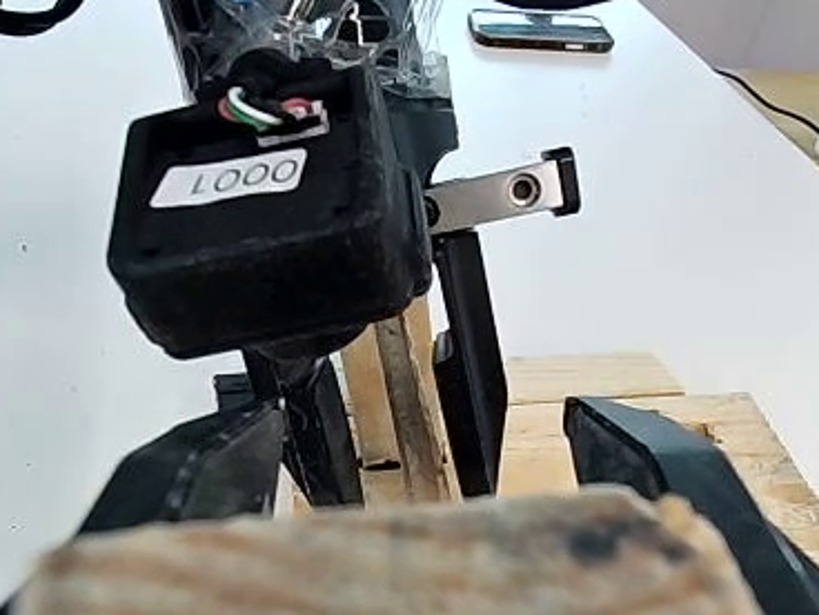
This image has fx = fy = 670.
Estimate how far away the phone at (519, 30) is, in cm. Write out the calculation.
True span ≈ 14.6 cm
Edge pixels: (470, 28), (610, 34)
Apparent span = √((610 − 470)² + (34 − 28)²) = 140 px
Distance from the camera = focal length × true span ÷ apparent span = 670 × 14.6 ÷ 140 = 69.9 cm
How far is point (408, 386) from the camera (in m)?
0.171
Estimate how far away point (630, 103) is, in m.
0.615
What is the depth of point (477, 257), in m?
0.160
